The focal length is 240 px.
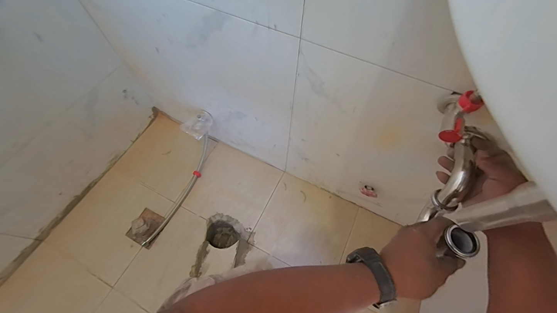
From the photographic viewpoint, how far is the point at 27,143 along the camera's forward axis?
665mm

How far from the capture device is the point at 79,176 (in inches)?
32.75

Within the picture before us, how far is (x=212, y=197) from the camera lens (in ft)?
2.891

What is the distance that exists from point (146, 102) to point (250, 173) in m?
0.493

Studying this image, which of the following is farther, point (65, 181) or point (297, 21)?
point (65, 181)

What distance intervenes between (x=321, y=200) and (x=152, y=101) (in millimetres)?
762

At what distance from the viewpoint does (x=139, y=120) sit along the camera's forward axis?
3.093 ft

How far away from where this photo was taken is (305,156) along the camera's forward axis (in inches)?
29.02

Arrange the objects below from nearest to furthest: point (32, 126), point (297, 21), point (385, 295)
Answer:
point (385, 295), point (297, 21), point (32, 126)

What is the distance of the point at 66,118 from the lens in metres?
0.712

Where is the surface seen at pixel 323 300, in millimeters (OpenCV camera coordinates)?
(51, 162, 266)

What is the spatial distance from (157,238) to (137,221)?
8.9cm

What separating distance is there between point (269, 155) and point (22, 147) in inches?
28.05

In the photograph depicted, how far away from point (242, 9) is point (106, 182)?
896mm

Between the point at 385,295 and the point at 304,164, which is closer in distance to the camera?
the point at 385,295

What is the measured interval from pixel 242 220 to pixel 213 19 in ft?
2.018

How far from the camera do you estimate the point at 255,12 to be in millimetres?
399

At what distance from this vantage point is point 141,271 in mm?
783

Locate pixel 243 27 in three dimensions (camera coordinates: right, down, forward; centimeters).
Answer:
(-6.6, -24.2, 44.5)

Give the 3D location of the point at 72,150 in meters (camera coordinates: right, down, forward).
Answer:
(-0.684, -0.019, 0.786)

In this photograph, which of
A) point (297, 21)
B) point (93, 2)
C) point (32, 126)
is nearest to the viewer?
point (297, 21)

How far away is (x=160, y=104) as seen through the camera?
977 mm

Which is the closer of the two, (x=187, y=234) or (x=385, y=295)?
(x=385, y=295)
